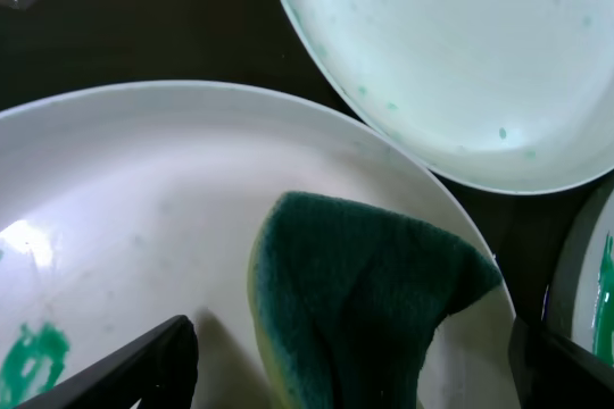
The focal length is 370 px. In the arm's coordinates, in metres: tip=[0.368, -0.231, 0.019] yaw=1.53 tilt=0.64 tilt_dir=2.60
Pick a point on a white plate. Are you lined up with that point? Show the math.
White plate: at (142, 169)
Spot straight below the gripper: (350, 336)
Gap right in the image ≈ -0.054 m
Gap up in the image ≈ 0.044 m
Image right, in the arm's axes = (cos(yaw), sin(yaw)) = (cos(1.53), sin(1.53)) = (0.041, 0.999)
Image up, in the arm's axes = (-sin(yaw), cos(yaw)) = (-0.999, 0.041)
Move = gap right · image right + gap up · image up = -0.054 · (0.041, 0.999) + 0.044 · (-0.999, 0.041) = (-0.046, -0.052) m
Target = tip + move = (0.368, -0.231) + (-0.046, -0.052) = (0.322, -0.283) m
Distance to move = √((-0.046)² + (-0.052)²) = 0.069 m
Lined up (within 0.02 m)? 0.069 ≥ 0.02, so no
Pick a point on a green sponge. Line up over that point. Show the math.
Green sponge: at (365, 274)
Spot straight below the gripper: (350, 336)
Gap right in the image ≈ -0.001 m
Gap up in the image ≈ 0.017 m
Image right, in the arm's axes = (cos(yaw), sin(yaw)) = (cos(1.53), sin(1.53)) = (0.041, 0.999)
Image up, in the arm's axes = (-sin(yaw), cos(yaw)) = (-0.999, 0.041)
Move = gap right · image right + gap up · image up = -0.001 · (0.041, 0.999) + 0.017 · (-0.999, 0.041) = (-0.017, 0.000) m
Target = tip + move = (0.368, -0.231) + (-0.017, 0.000) = (0.351, -0.231) m
Distance to move = √((-0.017)² + 0.000²) = 0.017 m
Lined up before moving (within 0.02 m)? 0.017 < 0.02, so yes
